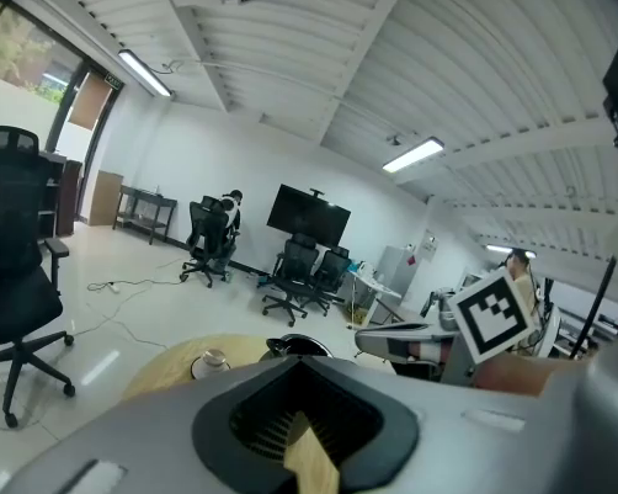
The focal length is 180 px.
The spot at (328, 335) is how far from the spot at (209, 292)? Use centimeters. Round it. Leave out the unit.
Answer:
160
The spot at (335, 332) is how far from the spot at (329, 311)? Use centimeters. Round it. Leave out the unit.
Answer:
72
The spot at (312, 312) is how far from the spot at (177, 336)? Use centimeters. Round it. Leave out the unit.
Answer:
193
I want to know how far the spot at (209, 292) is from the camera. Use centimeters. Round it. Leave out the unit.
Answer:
210
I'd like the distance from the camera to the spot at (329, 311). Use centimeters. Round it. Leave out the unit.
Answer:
308
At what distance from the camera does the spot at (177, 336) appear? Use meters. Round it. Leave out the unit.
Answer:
1.18
